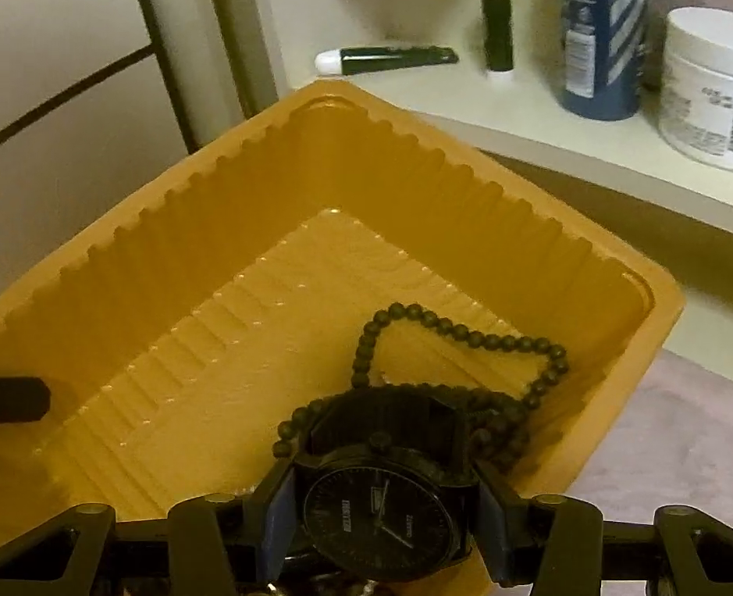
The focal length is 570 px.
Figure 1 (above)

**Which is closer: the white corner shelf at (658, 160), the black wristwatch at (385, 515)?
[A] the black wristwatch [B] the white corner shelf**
A

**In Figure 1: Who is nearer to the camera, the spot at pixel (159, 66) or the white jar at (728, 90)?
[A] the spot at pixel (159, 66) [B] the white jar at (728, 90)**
B

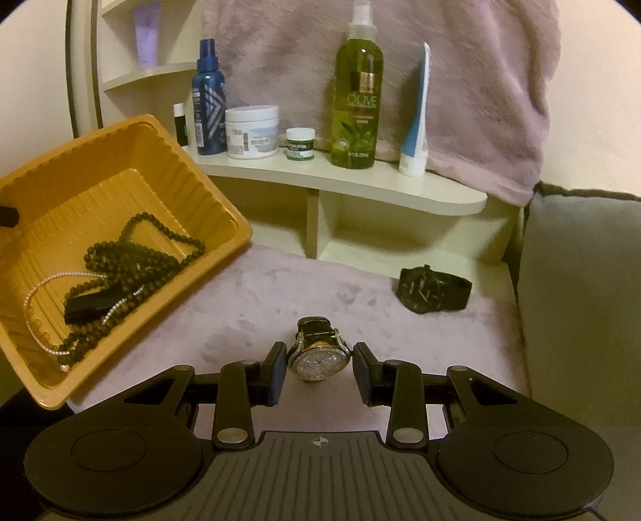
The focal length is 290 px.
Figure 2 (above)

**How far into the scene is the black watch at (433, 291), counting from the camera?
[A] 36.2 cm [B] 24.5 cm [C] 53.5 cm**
B

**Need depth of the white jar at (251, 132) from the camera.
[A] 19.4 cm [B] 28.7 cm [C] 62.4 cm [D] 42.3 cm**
B

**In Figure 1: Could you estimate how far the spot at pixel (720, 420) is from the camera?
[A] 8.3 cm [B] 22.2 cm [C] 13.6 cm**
B

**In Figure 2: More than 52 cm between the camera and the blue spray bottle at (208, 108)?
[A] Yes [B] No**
B

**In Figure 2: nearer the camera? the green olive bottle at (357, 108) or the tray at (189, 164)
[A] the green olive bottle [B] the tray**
A

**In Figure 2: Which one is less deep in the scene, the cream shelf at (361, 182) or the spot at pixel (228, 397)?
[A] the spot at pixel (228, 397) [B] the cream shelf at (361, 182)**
A

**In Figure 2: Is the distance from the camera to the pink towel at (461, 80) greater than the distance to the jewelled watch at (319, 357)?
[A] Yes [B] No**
A

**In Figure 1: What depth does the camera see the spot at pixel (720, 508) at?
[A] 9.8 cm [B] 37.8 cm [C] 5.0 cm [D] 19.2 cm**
D

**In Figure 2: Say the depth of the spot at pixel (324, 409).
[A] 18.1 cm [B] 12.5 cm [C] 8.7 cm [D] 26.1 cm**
A

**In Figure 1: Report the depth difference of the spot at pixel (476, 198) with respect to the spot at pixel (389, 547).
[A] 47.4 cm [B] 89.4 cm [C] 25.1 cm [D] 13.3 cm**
D

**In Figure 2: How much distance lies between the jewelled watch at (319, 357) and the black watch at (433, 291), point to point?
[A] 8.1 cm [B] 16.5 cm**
B

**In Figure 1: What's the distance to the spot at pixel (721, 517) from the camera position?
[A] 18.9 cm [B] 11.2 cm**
A

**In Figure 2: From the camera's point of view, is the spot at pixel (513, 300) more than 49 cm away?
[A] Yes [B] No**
B

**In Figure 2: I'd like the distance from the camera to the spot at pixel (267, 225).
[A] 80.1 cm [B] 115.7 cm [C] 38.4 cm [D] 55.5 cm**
C

